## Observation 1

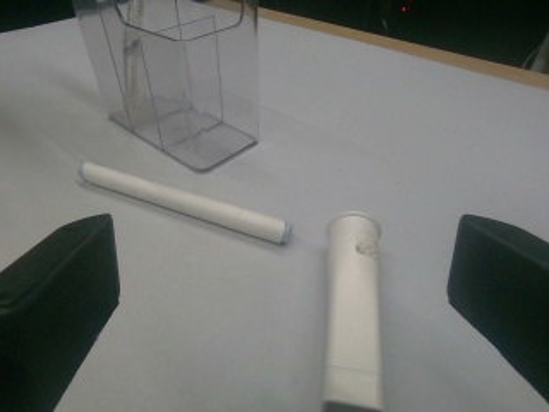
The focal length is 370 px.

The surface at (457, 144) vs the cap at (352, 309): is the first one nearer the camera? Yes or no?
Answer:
no
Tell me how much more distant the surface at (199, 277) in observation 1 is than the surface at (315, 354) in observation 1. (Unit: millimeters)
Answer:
28 mm
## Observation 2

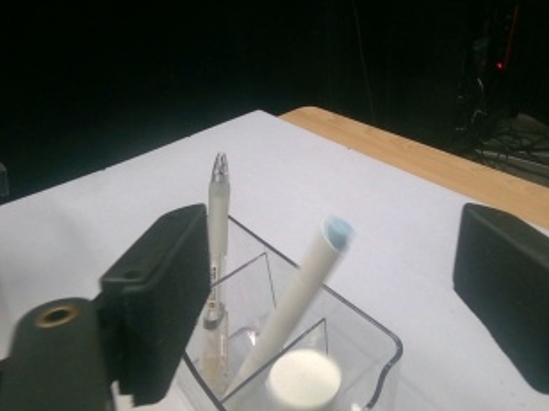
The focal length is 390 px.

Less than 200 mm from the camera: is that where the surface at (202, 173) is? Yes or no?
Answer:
no
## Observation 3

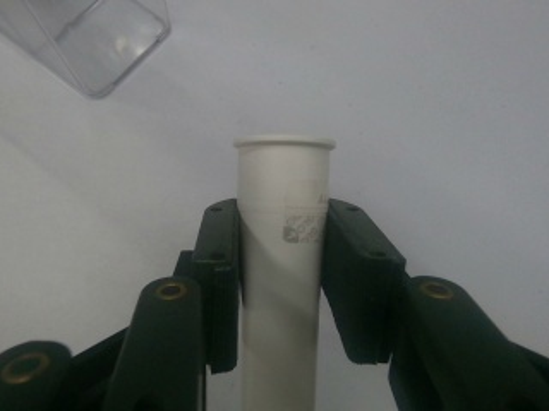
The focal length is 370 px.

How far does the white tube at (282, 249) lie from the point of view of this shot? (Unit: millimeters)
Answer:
88 mm
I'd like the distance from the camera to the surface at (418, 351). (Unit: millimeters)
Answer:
64 mm
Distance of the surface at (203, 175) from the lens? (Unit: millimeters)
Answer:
175 mm
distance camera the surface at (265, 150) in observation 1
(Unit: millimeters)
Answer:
272 mm
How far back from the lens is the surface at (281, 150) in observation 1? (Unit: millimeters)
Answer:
272 mm
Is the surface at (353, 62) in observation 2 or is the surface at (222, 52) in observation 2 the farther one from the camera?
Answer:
the surface at (353, 62) in observation 2
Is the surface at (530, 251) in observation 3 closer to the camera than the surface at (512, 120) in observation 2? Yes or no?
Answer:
yes
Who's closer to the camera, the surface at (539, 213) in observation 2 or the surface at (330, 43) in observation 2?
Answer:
the surface at (539, 213) in observation 2
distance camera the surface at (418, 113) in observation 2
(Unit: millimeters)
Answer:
1544 mm
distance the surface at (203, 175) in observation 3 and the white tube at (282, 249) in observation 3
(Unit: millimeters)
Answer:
97 mm
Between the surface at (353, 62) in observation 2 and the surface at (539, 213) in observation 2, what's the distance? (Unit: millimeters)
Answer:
1244 mm
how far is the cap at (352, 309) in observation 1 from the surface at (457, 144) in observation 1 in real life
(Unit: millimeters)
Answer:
189 mm
